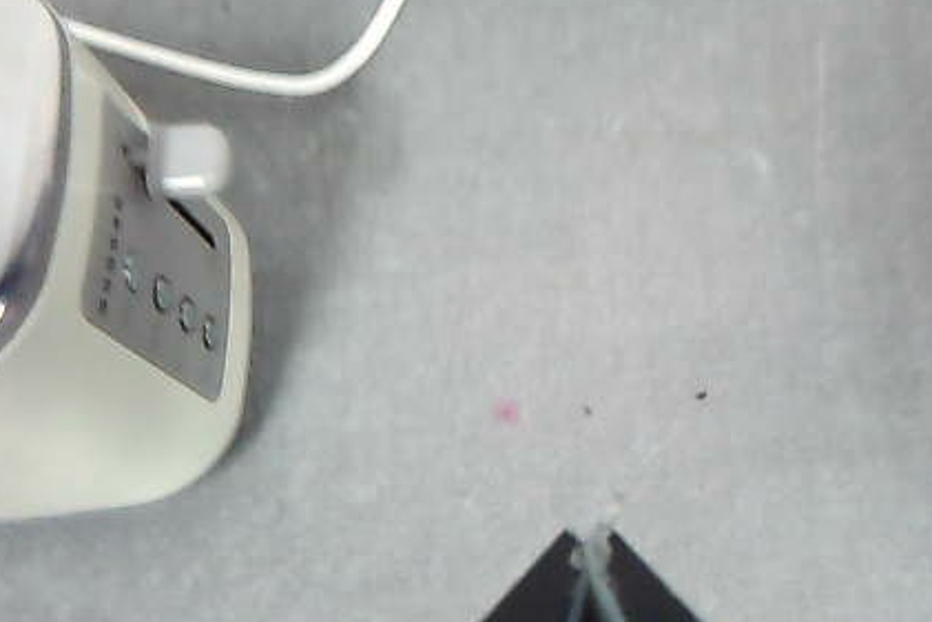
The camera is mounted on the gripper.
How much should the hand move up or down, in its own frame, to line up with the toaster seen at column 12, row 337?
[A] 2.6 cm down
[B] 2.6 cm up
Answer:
[A]
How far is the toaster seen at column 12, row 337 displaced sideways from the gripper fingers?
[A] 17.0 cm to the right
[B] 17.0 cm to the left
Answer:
[B]
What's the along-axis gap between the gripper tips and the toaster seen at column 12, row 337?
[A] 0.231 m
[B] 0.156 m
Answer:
[B]
